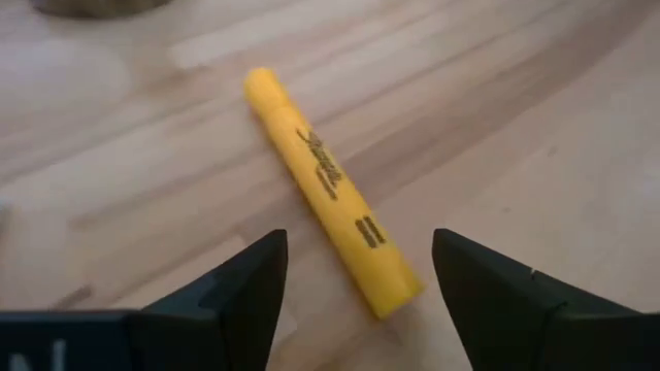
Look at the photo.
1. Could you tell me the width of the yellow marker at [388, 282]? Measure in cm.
1.7 centimeters or so.
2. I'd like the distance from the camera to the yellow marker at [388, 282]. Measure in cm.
The camera is 10.6 centimeters from the yellow marker at [388, 282].
